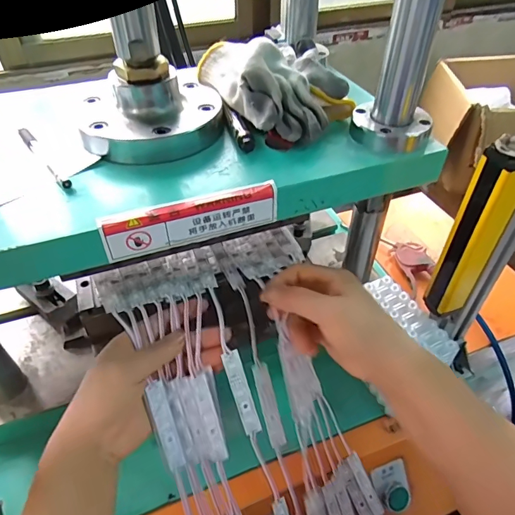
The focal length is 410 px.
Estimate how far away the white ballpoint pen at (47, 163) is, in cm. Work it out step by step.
Opposite edges: (19, 128), (69, 189)
Real span across the view ≈ 7.3 cm
Span in the image = √((69 − 19)² + (189 − 128)²) = 79 px
Depth = focal length × real span / span in the image = 410 × 7.3 / 79 = 37.9 cm
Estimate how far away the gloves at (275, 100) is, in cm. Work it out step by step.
Opposite edges: (214, 43), (319, 135)
Real span across the view ≈ 14.7 cm
Span in the image = √((319 − 214)² + (135 − 43)²) = 140 px
Depth = focal length × real span / span in the image = 410 × 14.7 / 140 = 43.0 cm
